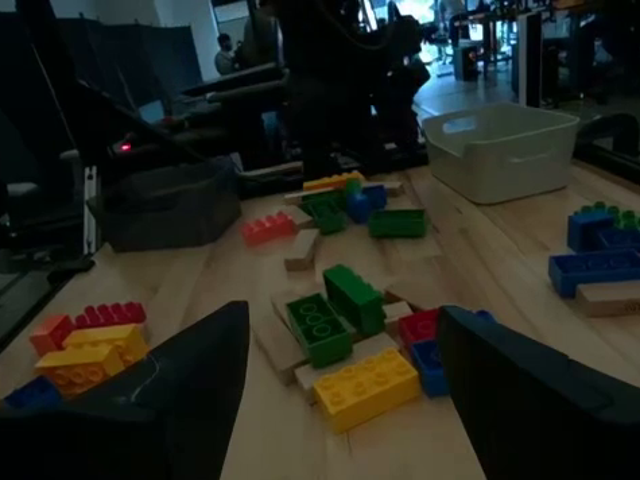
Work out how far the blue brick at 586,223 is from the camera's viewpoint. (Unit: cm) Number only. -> 39.4
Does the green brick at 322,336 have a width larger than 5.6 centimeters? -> No
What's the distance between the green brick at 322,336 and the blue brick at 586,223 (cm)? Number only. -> 27.0
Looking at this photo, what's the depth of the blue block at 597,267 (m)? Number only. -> 0.346
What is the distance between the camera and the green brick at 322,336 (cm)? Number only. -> 30.9
